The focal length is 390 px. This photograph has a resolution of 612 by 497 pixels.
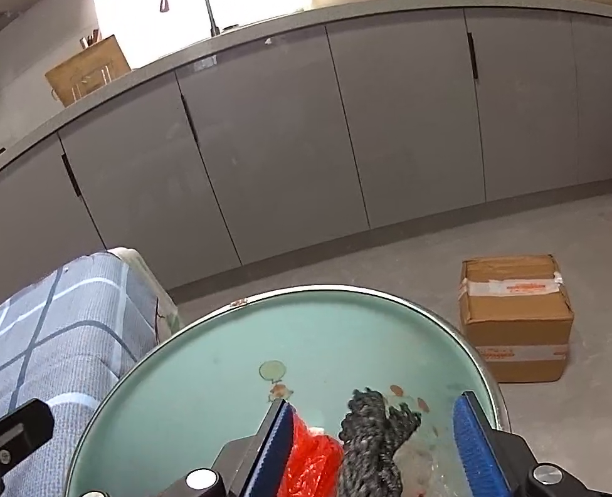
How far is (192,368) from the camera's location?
0.237 metres

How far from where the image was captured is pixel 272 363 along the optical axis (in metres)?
0.258

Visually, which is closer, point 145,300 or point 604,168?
point 145,300

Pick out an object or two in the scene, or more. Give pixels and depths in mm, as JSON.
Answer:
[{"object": "green basin", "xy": [199, 398], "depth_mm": 238}]

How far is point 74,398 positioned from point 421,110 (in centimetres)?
109.2

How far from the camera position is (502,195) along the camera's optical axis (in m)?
1.178

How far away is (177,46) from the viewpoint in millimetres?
1403

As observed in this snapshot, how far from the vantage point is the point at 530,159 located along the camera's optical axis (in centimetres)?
112.0

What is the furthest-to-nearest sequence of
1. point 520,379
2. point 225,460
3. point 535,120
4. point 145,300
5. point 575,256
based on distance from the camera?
point 535,120 > point 575,256 > point 520,379 > point 145,300 > point 225,460

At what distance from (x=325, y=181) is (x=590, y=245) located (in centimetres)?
84.8

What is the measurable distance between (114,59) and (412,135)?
3.926ft

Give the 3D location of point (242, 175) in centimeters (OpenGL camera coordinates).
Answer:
(-18.7, 21.6, -111.6)

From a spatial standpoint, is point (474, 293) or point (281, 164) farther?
point (281, 164)

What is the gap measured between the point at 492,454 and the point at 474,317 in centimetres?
61.2

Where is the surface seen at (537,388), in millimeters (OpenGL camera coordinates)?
(453, -268, -628)

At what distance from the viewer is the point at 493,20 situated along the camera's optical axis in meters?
0.920

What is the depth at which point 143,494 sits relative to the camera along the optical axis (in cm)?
18.1

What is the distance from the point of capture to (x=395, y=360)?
0.216 m
